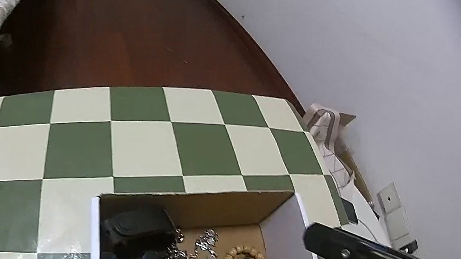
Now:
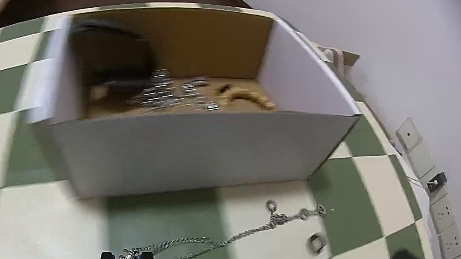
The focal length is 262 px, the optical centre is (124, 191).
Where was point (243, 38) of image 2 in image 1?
[260, 206]
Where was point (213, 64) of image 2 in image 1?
[226, 221]
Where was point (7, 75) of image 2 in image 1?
[19, 192]
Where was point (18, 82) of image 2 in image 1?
[34, 209]
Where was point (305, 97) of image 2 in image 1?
out of view
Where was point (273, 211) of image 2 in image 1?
out of view
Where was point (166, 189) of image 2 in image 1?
out of view
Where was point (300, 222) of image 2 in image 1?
out of view
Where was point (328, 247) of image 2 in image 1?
out of view
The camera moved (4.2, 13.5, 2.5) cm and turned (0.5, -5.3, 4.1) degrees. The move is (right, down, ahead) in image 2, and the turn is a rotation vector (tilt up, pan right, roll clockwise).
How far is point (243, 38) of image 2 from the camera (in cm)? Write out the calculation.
Match in image 1: (260, 206)
Lens distortion: too large to triangulate
Depth by eye ≈ 17.6 cm
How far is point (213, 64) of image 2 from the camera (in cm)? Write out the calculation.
Match in image 1: (226, 221)
Lens distortion: too large to triangulate
Depth by eye ≈ 20.1 cm
